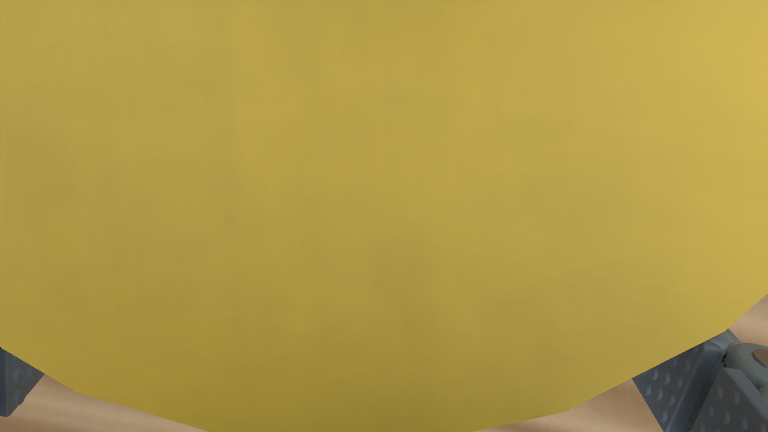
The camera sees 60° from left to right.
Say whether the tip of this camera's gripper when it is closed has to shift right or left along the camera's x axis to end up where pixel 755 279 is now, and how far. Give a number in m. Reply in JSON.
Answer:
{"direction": "right", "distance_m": 0.020}

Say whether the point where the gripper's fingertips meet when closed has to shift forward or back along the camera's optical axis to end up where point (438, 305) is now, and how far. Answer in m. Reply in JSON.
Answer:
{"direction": "back", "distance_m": 0.110}

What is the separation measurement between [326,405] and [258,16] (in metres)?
0.024

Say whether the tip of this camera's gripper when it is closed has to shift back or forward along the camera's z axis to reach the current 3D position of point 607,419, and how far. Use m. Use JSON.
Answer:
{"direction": "forward", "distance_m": 0.292}

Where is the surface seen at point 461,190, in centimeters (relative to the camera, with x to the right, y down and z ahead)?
(0.4, -0.1, 3.6)

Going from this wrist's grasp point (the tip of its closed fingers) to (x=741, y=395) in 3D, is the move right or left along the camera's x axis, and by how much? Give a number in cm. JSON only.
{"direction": "right", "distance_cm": 6.0}

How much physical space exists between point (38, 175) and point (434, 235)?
0.022 m

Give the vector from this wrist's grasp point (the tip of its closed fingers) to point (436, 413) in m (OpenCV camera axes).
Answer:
(0.002, -0.002, -0.107)

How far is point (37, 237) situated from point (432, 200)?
0.023 meters

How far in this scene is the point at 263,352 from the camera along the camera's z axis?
0.041 m

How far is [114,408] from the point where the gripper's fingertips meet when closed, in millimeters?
371

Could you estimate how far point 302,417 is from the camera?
0.042m

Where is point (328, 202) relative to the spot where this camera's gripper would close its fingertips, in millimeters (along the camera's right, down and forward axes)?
(-5, -16, -112)

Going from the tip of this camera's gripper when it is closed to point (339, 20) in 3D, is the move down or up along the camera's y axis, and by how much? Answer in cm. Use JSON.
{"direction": "up", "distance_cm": 2.5}

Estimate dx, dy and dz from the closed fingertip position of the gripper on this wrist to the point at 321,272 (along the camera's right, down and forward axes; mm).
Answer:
(-5, -12, -111)

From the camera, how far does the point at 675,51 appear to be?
0.033 m

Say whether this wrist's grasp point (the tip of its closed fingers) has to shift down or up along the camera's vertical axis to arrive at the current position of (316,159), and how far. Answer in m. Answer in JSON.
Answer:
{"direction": "up", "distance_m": 0.018}

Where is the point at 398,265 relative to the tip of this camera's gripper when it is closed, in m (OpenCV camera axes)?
(-0.001, -0.012, -0.111)

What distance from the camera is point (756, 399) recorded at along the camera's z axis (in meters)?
0.113

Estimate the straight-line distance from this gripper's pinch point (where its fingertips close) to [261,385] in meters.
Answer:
0.108
